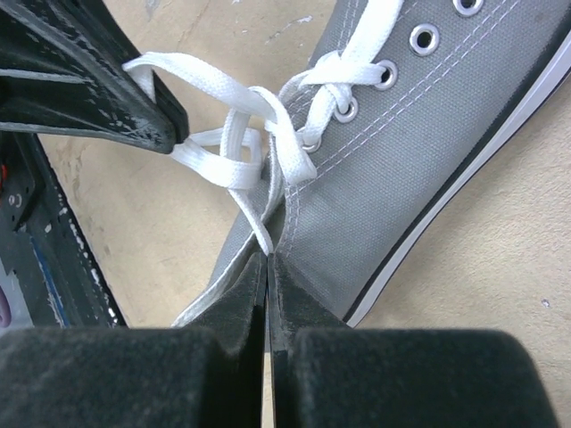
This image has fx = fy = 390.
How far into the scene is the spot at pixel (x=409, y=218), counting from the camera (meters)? 0.143 meters
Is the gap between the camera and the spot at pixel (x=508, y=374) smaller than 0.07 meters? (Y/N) Y
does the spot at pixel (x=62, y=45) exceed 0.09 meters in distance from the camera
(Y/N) Y
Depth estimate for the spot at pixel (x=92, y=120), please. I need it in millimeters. 143 millimeters
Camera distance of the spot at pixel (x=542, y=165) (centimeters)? 14.8 centimeters
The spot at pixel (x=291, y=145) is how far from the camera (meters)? 0.127 meters
